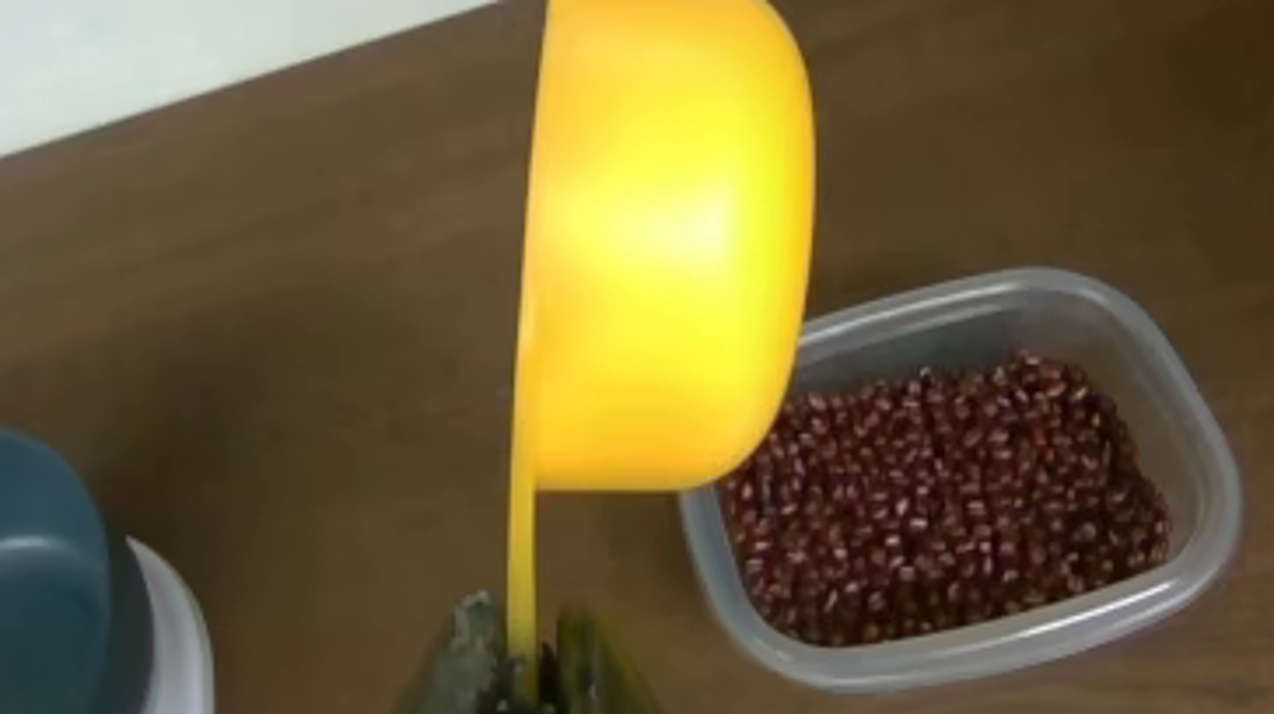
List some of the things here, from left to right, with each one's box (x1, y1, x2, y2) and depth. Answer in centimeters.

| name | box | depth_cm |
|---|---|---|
| clear plastic container | [679, 270, 1242, 693] | 38.2 |
| red bean | [721, 354, 1169, 644] | 37.7 |

